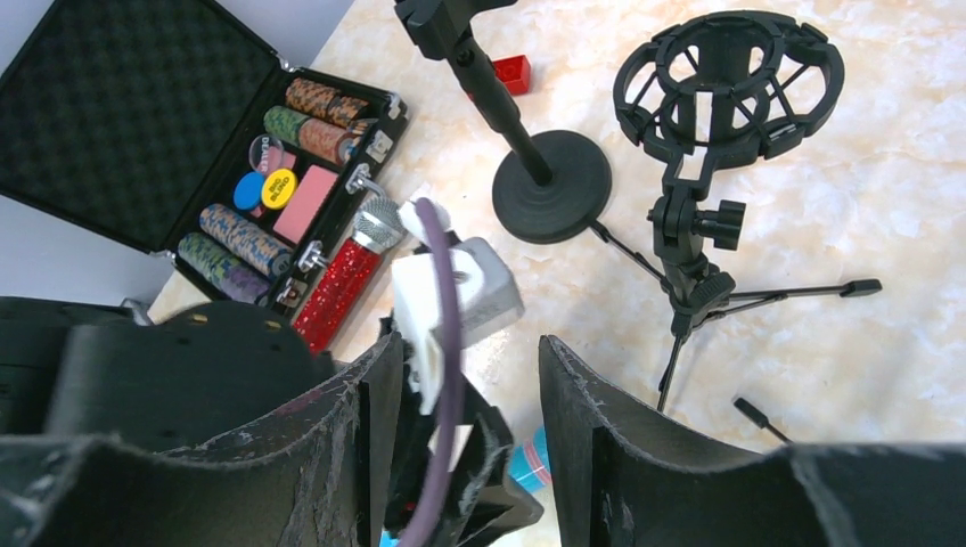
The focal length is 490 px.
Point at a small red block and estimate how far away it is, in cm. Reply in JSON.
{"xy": [512, 67], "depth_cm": 49.3}
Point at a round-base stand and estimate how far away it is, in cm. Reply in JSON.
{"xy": [545, 213], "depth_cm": 43.1}
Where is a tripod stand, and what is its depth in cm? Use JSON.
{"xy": [722, 34], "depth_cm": 22.9}
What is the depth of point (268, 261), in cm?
51.6
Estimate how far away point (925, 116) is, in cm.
34.5
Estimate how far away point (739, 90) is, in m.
0.206
